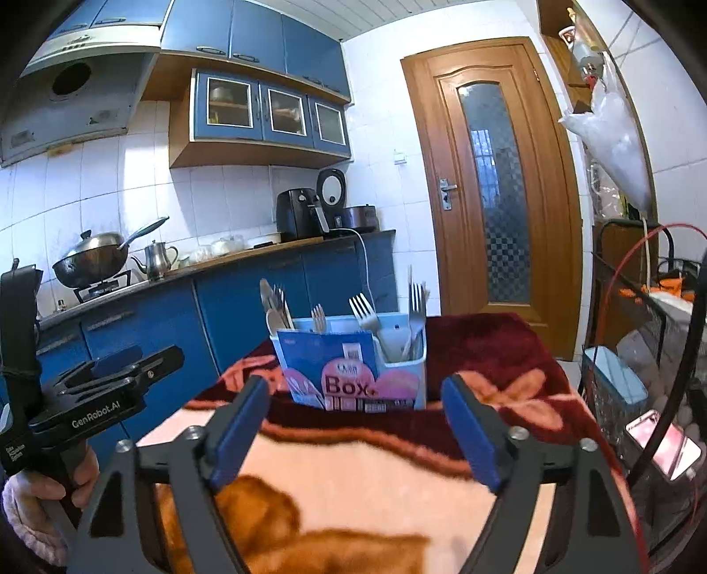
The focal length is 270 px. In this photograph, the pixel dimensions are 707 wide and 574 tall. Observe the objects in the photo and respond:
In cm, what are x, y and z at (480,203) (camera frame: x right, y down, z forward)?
(67.4, -55.3, 127.0)

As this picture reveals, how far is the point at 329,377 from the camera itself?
30.8 cm

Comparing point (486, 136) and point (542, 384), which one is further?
point (486, 136)

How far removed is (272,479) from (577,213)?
61.93 inches

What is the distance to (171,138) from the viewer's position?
0.89m

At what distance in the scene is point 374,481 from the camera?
0.689 ft

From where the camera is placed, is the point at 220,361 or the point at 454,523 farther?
the point at 220,361

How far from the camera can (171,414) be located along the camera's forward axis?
2.082 feet

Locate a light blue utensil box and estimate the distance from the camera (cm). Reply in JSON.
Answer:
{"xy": [353, 366], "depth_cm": 29.8}

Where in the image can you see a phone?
[666, 443]

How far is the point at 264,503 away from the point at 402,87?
1916mm

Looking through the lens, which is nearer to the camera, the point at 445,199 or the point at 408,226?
the point at 445,199

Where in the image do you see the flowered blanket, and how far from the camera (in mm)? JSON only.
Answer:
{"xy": [376, 481], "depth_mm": 210}

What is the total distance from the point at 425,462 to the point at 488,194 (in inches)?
55.67

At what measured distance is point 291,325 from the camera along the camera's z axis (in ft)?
1.23

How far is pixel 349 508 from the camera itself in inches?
7.22

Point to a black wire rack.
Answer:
[640,353]

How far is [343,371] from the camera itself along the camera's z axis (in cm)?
30.2

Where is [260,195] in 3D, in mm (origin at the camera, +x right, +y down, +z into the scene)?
(-545, -646, 1419)

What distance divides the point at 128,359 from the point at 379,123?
178.3 cm

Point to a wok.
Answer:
[90, 261]

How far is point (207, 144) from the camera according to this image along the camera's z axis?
86.6 centimetres
